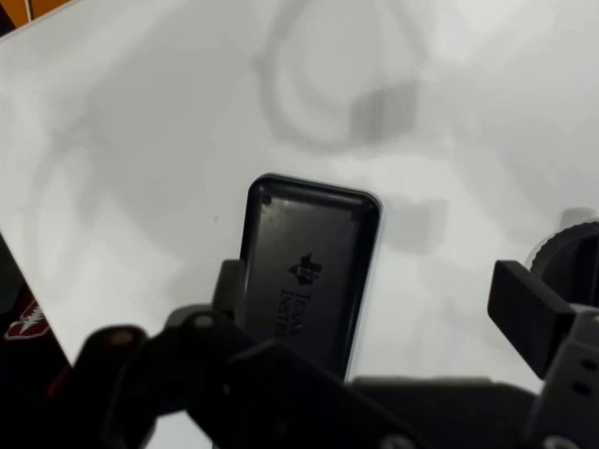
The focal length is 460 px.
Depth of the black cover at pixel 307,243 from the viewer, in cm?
The depth is 29.9 centimetres.

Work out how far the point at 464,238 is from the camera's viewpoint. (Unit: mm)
291 millimetres, roughly.

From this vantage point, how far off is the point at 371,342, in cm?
I'd estimate 32.1 centimetres.

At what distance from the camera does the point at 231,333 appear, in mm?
The camera is 110 millimetres from the point at 231,333.

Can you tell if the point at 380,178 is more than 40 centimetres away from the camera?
Nope

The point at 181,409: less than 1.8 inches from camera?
Nope

